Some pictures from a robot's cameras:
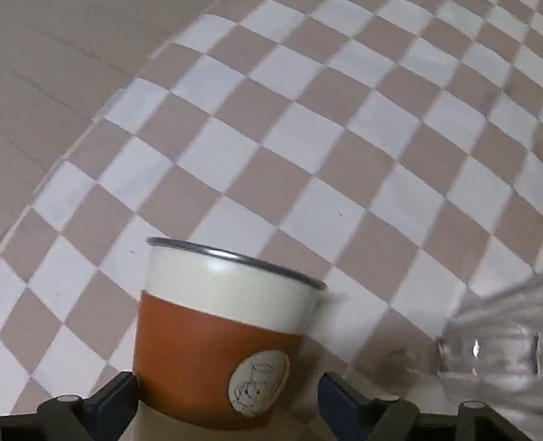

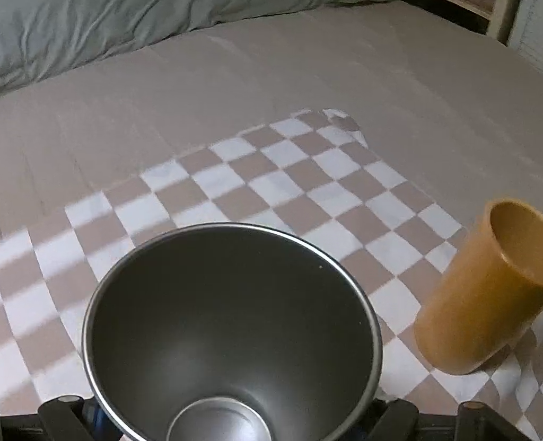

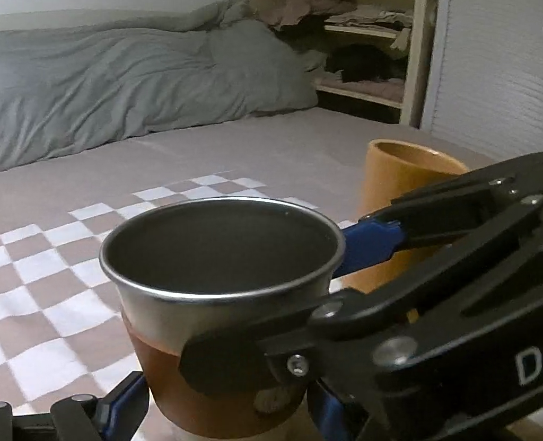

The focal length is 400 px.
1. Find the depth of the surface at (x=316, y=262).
133mm
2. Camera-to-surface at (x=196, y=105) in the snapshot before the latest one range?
635mm
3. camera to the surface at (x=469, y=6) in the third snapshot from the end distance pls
298mm
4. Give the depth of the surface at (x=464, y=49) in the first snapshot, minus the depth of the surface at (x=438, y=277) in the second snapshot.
-45mm
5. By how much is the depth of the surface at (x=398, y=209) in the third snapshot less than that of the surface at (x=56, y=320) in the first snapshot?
51mm
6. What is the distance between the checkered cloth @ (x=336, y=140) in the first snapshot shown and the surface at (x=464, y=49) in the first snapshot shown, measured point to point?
154mm
